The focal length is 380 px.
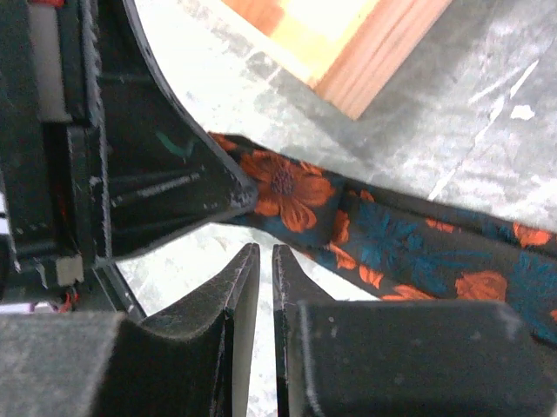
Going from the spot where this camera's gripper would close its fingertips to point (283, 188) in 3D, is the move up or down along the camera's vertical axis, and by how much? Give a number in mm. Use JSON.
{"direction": "up", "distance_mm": 27}

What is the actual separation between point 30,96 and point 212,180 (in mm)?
78

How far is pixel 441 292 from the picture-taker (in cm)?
16.9

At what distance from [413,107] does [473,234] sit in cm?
7.2

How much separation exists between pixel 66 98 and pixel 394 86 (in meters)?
0.16

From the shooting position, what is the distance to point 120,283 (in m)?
0.33

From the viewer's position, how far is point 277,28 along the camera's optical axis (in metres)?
0.25

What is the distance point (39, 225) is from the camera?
10.3 cm

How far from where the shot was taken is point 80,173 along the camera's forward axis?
0.11 m

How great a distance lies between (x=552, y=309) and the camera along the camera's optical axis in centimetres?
14.1

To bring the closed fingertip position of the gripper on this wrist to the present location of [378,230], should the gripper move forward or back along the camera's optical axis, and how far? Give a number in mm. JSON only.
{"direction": "forward", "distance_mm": 39}

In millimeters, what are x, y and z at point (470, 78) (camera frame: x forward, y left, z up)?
(180, -92, 63)

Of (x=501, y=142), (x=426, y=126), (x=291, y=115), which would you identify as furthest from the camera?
(x=291, y=115)

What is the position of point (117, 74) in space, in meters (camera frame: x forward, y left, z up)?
(0.115, 0.049, 0.041)

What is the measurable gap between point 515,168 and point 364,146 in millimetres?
74

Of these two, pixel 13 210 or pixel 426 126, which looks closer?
pixel 13 210

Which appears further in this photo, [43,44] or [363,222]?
[363,222]

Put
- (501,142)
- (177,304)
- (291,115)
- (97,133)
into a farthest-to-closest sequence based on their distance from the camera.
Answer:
(291,115) → (501,142) → (97,133) → (177,304)

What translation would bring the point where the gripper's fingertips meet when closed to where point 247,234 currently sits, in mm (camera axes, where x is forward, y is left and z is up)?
(102, 15, 0)

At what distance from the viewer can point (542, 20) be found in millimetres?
165

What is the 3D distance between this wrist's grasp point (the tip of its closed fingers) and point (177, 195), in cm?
4.2

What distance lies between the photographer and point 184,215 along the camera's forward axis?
159mm

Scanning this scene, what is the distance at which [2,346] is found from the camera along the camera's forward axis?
0.103ft

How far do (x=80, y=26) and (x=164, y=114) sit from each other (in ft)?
0.13

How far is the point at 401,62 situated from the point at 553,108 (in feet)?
0.24

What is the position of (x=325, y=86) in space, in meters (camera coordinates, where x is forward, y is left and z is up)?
(0.176, -0.022, 0.057)

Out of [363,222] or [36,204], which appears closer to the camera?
[36,204]
